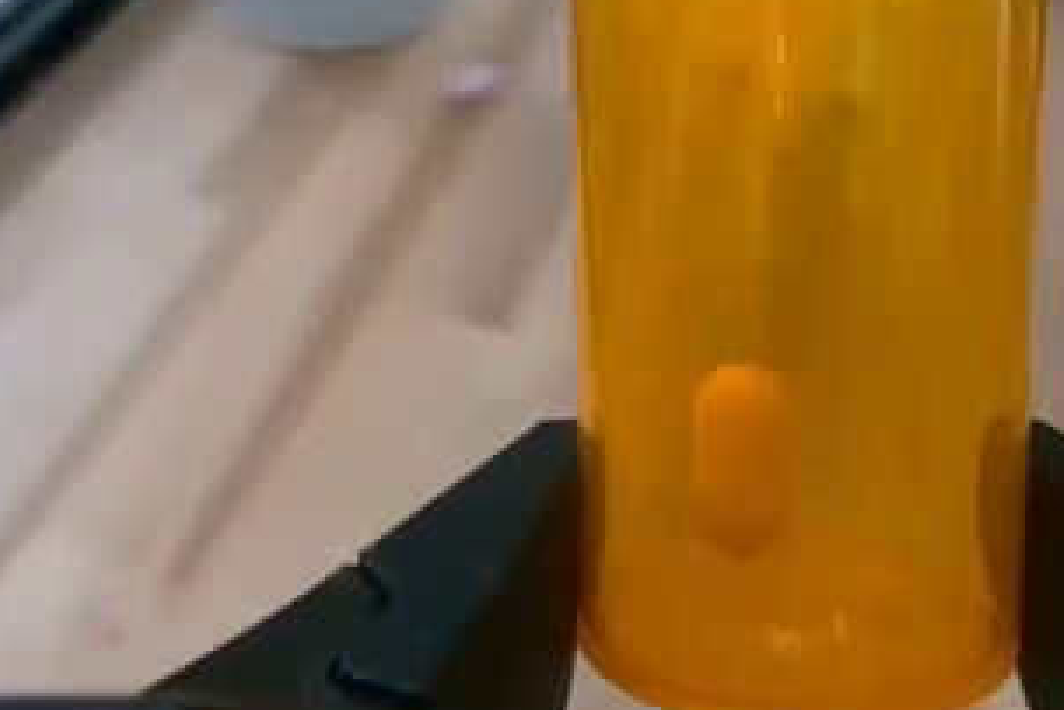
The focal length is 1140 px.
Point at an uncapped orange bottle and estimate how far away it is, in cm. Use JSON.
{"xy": [796, 274], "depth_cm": 8.4}
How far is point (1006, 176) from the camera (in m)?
0.088
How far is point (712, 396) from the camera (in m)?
0.086
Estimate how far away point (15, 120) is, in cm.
37.4
